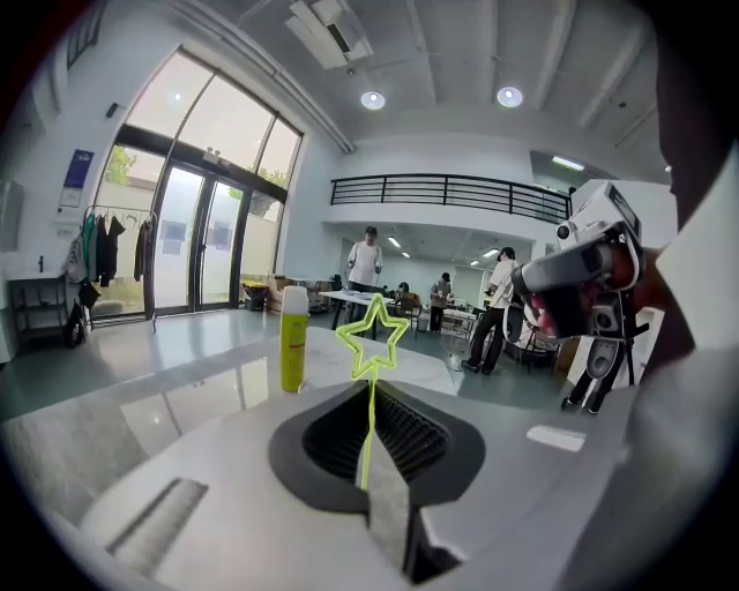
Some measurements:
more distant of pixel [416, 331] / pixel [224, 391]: pixel [416, 331]
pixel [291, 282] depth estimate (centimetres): 356
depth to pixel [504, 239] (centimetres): 361
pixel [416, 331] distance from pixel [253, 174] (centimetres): 454
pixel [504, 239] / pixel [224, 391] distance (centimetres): 521
